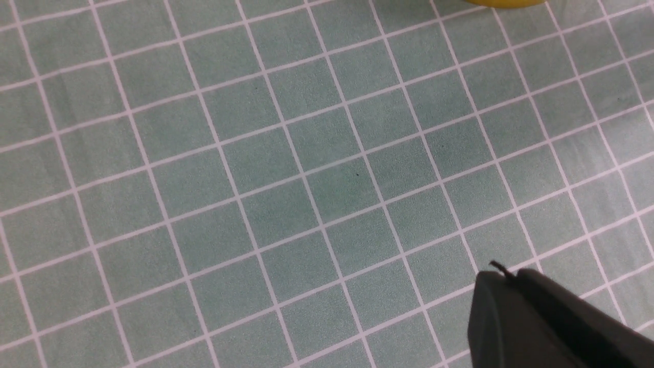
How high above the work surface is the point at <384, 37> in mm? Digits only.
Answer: 0
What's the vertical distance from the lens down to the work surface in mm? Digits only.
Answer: 329
